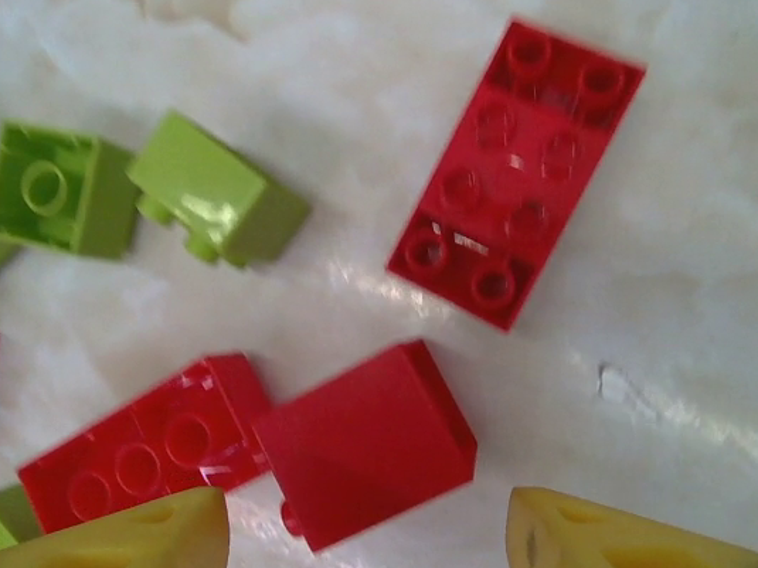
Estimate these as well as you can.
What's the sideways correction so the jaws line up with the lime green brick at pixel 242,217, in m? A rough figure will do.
Left by 0.03 m
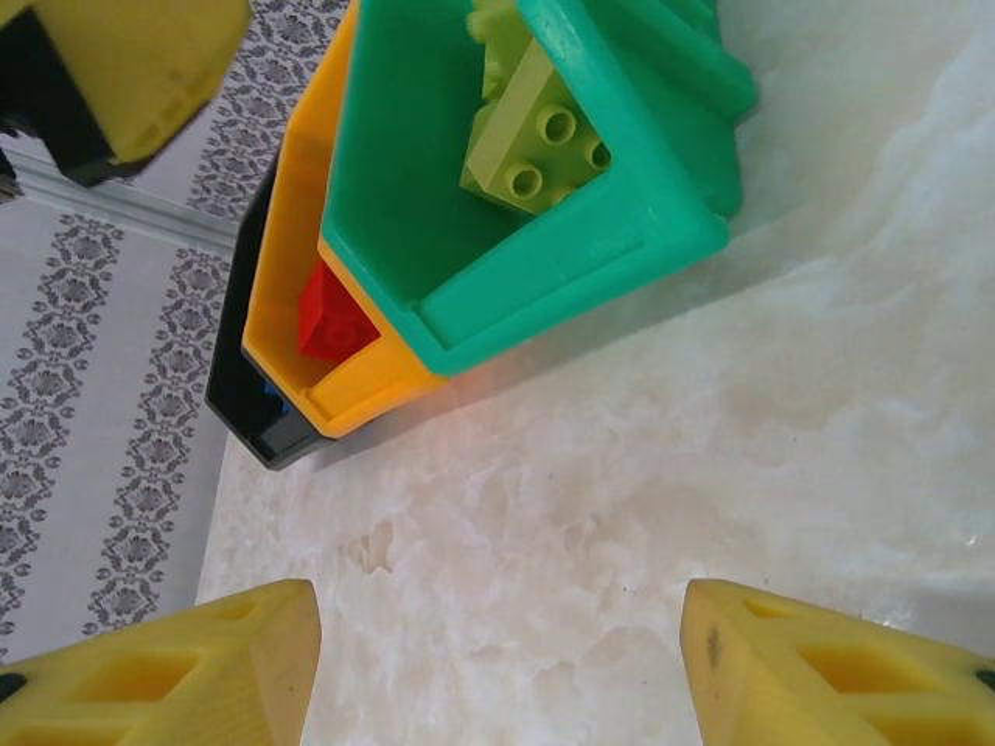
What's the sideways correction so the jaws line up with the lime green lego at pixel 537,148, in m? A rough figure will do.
Right by 0.01 m
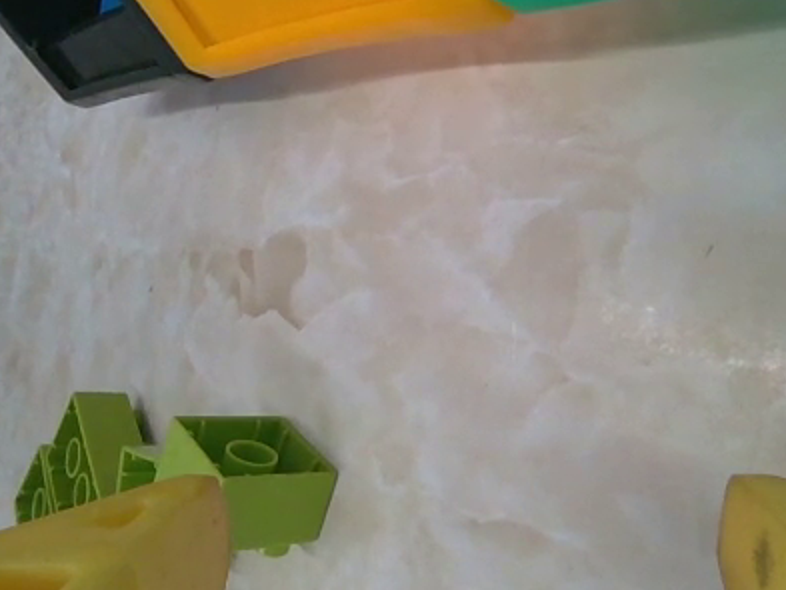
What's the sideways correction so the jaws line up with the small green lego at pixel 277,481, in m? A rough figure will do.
Left by 0.05 m
